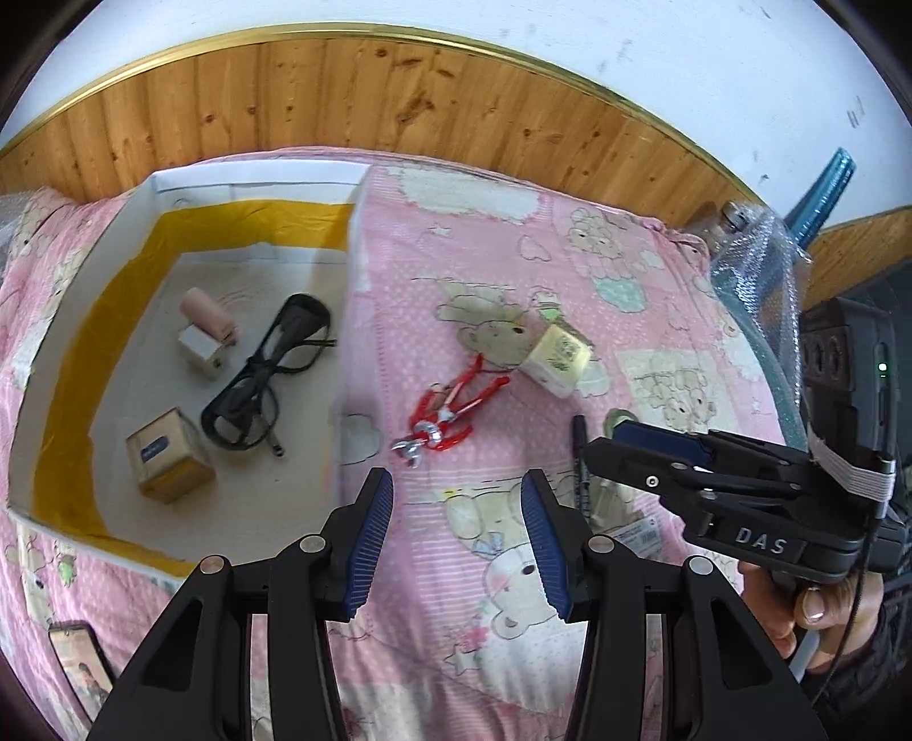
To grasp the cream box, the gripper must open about 55 millimetres.
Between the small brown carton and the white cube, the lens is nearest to the small brown carton.
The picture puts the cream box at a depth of 331 millimetres.
